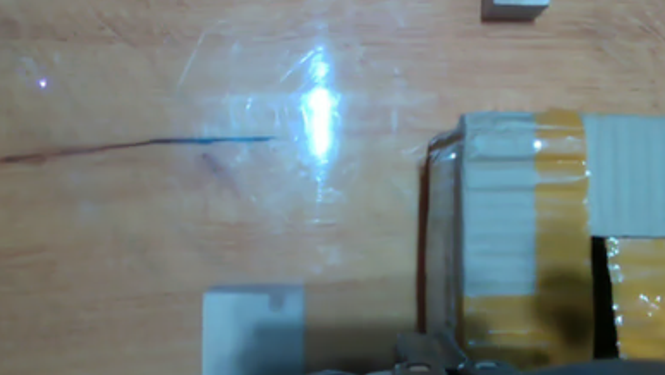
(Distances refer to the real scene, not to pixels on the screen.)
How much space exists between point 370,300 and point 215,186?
0.104 metres

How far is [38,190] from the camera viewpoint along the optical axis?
1.367ft

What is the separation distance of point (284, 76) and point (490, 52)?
0.373 feet

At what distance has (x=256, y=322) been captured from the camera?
1.378ft

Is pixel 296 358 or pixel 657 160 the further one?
pixel 296 358

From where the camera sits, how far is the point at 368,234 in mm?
425

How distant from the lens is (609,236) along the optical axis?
31.5 cm

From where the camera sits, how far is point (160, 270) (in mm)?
419

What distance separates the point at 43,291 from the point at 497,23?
0.287 meters

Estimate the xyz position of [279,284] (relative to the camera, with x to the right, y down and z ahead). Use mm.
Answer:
(-29, 53, 422)

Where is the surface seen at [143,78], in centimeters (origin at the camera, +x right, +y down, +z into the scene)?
(-10.4, -6.0, 42.1)

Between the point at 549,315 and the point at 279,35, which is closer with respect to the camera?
the point at 549,315

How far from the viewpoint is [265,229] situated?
422 mm

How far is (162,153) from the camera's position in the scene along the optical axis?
0.420m

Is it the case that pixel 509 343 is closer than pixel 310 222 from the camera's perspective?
Yes

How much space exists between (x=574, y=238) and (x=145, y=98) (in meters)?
0.235

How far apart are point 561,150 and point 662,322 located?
79mm

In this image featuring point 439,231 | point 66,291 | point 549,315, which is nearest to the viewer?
point 549,315

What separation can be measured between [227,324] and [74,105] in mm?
146

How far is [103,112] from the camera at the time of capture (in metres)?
0.419

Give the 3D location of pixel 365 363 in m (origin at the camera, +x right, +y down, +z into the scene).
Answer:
(0.018, 0.095, 0.424)

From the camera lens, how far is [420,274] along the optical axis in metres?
0.426

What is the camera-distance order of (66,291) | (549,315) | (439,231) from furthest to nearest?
(66,291) → (439,231) → (549,315)
